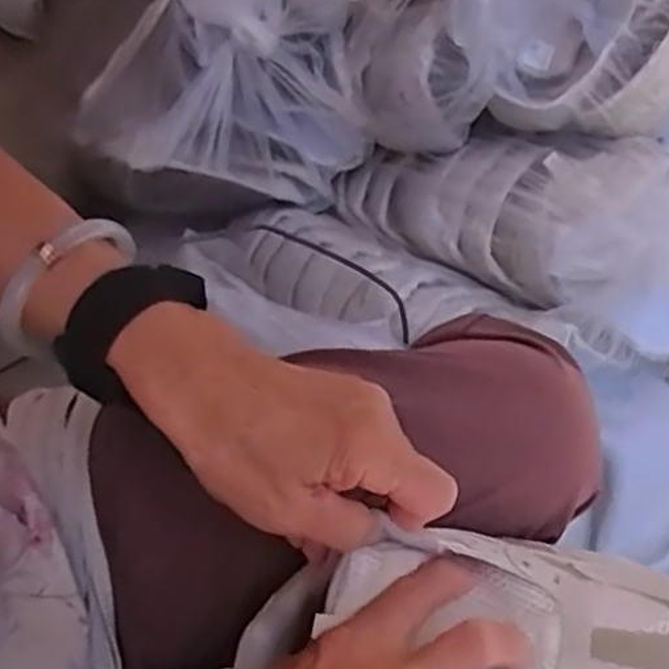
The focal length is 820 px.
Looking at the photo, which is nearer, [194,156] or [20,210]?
[20,210]

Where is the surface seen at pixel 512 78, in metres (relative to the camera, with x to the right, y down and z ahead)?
(0.178, -0.255, 0.804)

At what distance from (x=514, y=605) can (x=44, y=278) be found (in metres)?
0.242

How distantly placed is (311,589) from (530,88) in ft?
1.933

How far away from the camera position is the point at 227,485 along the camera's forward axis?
1.064ft

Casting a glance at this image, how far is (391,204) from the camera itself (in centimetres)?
86.0

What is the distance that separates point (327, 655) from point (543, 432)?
0.493 feet

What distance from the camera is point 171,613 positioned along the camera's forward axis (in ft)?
1.433

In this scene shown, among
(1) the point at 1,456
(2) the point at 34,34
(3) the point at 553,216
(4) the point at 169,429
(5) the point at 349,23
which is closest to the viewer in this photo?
(4) the point at 169,429

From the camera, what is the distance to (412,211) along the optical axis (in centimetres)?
82.9

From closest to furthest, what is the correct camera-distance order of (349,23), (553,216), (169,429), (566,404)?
(169,429), (566,404), (553,216), (349,23)

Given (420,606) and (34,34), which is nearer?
(420,606)

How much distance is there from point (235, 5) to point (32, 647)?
60.2 centimetres

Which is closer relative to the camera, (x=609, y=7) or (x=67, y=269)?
(x=67, y=269)

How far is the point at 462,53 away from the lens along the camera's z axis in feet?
2.421

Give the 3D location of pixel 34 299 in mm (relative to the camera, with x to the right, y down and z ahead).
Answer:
(-119, -14, 338)

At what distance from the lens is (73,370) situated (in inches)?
13.86

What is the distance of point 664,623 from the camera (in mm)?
349

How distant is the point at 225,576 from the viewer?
436 millimetres

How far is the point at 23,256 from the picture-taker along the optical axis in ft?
1.090

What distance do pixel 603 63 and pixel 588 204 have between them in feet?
0.433

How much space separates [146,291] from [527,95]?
56.2cm

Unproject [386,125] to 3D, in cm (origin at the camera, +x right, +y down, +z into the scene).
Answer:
(5.3, -21.1, 82.6)
